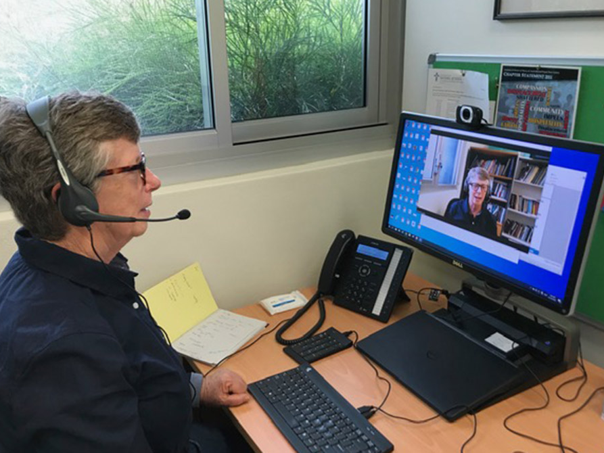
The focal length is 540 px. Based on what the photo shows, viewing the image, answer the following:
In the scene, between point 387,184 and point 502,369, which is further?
point 387,184

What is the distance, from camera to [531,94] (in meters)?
1.44

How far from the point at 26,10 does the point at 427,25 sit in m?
1.20

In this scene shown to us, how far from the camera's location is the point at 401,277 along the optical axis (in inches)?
62.6

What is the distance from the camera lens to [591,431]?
1131 millimetres

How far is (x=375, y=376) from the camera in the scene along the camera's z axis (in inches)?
52.0

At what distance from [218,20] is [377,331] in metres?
1.01

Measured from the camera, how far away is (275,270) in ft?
5.88

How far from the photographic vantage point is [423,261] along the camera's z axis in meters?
1.97

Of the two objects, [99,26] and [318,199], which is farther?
[318,199]

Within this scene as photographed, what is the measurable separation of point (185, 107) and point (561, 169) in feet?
3.50

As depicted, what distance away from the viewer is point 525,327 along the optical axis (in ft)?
4.55

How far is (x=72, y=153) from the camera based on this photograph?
0.92 metres

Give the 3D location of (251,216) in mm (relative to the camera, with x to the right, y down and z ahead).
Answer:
(-160, -31, 1702)

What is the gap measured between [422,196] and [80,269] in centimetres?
92

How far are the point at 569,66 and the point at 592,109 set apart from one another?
125mm

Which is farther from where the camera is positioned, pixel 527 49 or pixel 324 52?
pixel 324 52

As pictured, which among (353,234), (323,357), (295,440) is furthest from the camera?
(353,234)

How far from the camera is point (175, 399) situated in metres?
1.07

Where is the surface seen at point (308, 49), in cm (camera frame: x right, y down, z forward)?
(2, -60, 185)

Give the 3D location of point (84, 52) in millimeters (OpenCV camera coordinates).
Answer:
(-596, -476, 1467)

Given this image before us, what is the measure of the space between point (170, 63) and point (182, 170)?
32 cm

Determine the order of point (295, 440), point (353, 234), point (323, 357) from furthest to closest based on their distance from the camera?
point (353, 234)
point (323, 357)
point (295, 440)
